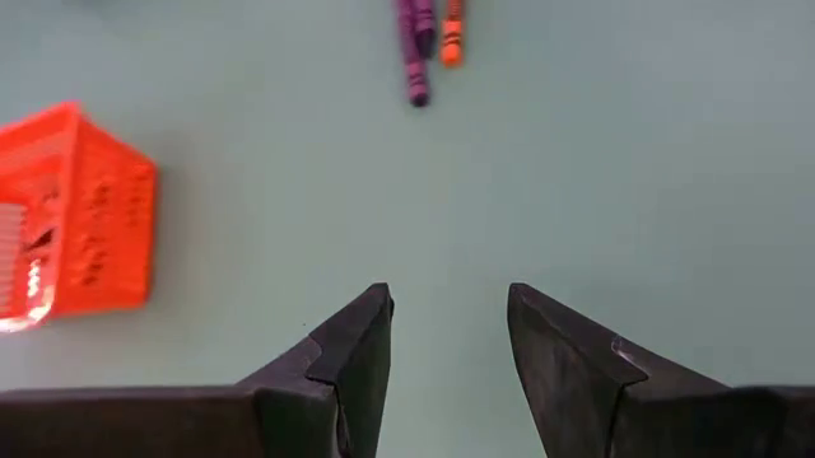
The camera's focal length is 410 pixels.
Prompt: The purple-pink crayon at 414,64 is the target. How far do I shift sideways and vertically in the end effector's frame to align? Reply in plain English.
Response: Move 0.4 inches left and 2.5 inches up.

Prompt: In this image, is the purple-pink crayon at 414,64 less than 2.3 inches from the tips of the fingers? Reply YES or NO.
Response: NO

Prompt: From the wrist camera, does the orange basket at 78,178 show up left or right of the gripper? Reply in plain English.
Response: Left, I think.

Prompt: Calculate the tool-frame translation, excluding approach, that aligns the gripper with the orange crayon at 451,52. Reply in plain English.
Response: You'd move 0.3 inches right and 2.7 inches up.

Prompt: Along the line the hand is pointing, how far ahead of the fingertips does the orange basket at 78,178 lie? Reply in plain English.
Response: 4.1 inches more.

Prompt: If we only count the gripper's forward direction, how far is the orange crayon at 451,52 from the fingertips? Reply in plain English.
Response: 4.5 inches ahead.

